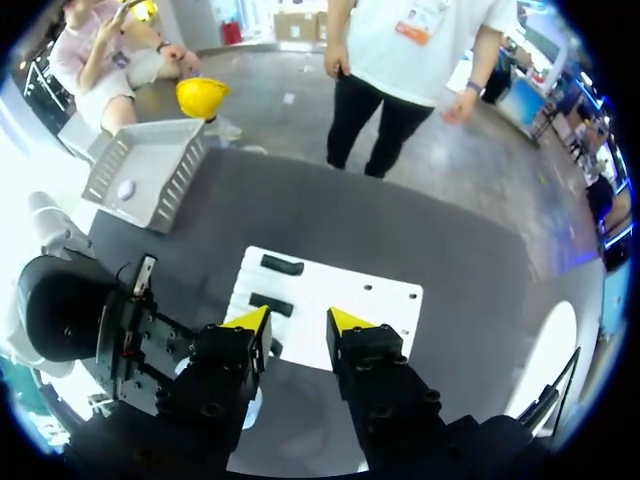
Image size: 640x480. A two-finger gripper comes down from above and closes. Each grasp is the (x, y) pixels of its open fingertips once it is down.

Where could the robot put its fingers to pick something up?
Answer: [[280, 280], [287, 255]]

